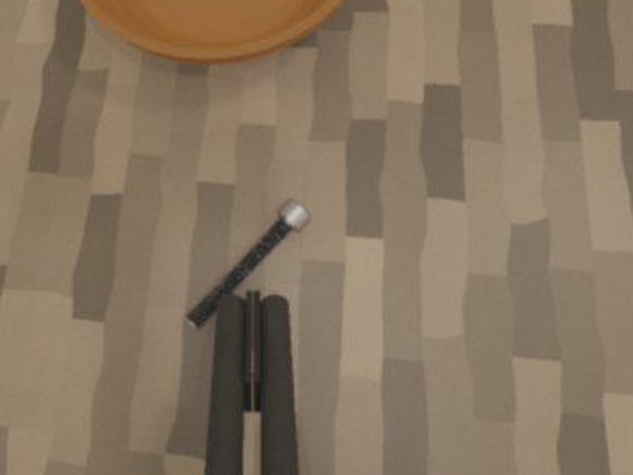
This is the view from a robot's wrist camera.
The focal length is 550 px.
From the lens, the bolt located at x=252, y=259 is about 15cm away.
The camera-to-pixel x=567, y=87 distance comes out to 17cm.
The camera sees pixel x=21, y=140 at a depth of 16cm.
